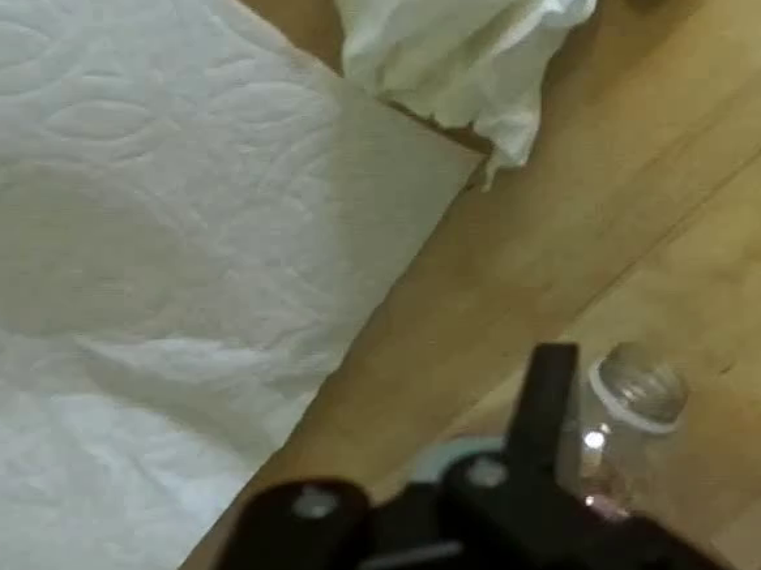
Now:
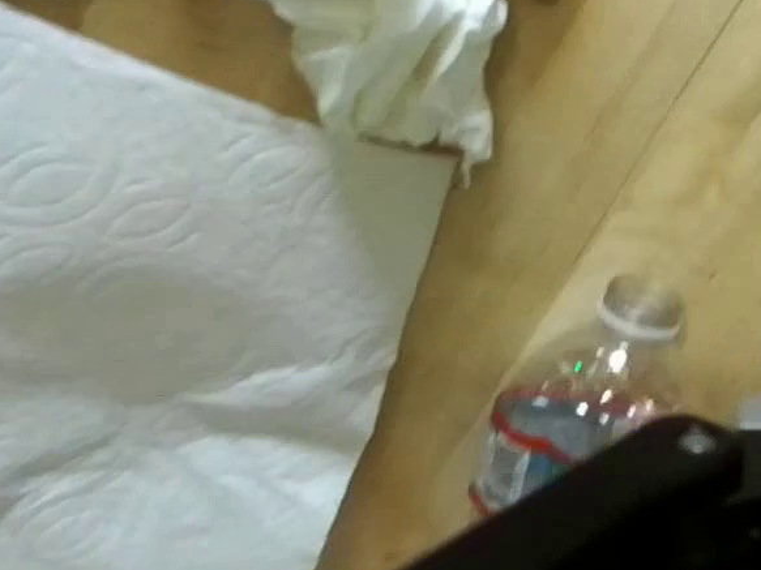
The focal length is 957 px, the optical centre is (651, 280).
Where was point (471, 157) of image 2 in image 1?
[501, 159]
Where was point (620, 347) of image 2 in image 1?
[600, 428]
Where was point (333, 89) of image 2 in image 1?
[368, 33]
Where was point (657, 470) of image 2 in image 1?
on the gripper
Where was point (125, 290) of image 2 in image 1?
[46, 195]
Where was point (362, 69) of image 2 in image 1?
[409, 19]
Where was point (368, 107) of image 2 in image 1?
[402, 66]
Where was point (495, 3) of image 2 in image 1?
out of view
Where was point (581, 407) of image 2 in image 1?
hidden
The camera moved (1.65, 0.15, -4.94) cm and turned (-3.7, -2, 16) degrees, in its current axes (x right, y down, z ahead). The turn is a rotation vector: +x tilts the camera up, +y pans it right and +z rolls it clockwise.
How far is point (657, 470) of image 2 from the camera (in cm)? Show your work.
Match in image 1: it moves with the camera, so can't triangulate
Depth by eye ≈ 11.3 cm
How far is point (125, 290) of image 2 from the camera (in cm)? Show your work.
Match in image 1: (46, 195)
Lens distortion: small
With the camera's turn undone = (46, 195) rotated by (3.7, 2, -16) degrees = (82, 298)
Shift in x = 82 − 125 = -43 px
Pixels from centre = 82 − 651 = -569 px
Depth = (focal length × move right − pixels from centre × move ahead) / shift = (957 × 1.65 − (-569) × (-4.94)) / (-43) = (1579.05 − 2810.86) / (-43) = -1231.81 / (-43) = 28.6 cm
